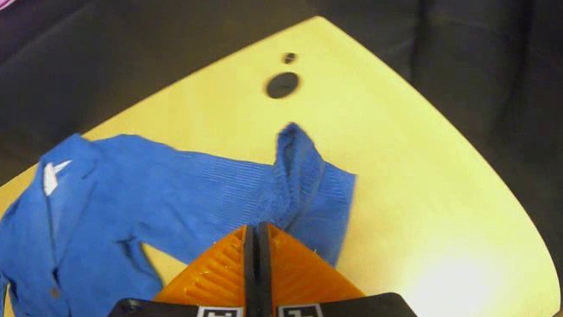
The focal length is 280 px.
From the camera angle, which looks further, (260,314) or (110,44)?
(110,44)

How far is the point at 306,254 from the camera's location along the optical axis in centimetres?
11.7

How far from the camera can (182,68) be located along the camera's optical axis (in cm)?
43.6

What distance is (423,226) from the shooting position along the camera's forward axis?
0.708 ft

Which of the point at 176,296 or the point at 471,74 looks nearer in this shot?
the point at 176,296

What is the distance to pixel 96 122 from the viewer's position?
455 millimetres

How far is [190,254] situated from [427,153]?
273 millimetres

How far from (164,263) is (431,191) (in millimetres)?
289

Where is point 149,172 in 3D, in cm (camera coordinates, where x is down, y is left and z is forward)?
(2.6, 18.0, 34.8)

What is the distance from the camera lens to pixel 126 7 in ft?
0.932

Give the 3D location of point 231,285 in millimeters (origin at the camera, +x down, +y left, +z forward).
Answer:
(55, 17, 91)

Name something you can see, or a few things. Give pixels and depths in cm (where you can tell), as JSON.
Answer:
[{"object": "tabletop", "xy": [430, 166], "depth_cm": 24.6}, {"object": "cuff", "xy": [314, 191]}]

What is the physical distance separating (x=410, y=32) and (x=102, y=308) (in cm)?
83.9

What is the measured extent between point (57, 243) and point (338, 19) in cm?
67.7

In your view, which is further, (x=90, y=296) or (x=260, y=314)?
(x=90, y=296)

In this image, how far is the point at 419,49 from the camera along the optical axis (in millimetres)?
570

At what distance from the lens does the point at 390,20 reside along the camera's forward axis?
0.505m

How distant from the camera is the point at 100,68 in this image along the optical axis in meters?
0.358
